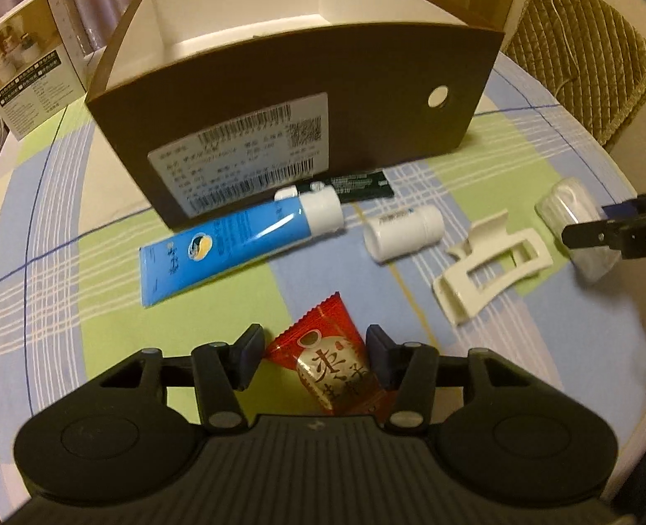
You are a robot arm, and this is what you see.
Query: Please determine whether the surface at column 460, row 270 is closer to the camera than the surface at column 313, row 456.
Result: No
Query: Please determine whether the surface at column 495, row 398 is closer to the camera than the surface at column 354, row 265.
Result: Yes
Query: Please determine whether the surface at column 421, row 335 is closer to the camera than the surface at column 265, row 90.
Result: No
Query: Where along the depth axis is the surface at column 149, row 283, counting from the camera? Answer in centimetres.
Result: Approximately 18 centimeters
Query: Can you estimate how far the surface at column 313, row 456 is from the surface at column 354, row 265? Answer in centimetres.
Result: Approximately 15 centimeters
